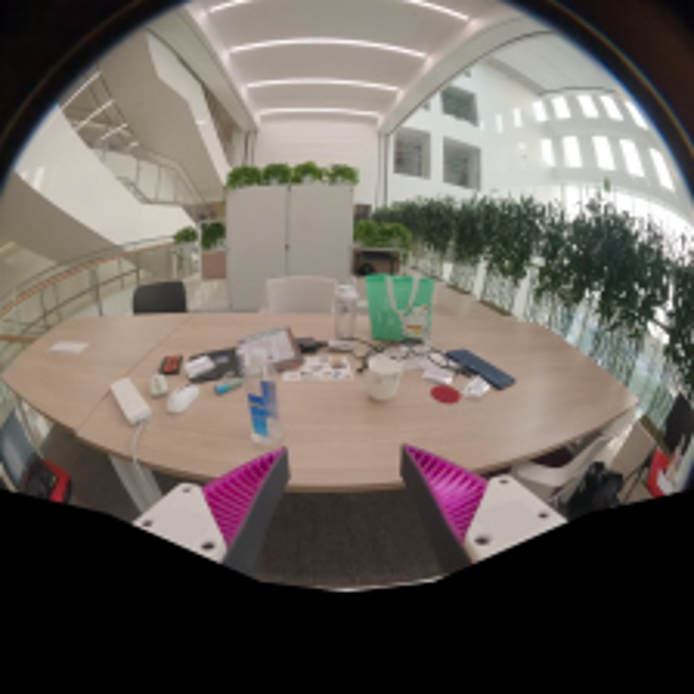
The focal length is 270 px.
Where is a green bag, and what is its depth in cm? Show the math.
Location: (398, 305)
Edge pixels: (399, 277), (399, 339)
Span in the image = 339 - 277 = 62 px
Real span ~ 24.5 cm
Depth = focal length * real span / span in the image = 270 * 24.5 / 62 = 106.7 cm
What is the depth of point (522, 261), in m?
2.622
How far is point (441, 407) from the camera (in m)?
0.696
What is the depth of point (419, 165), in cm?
609.6
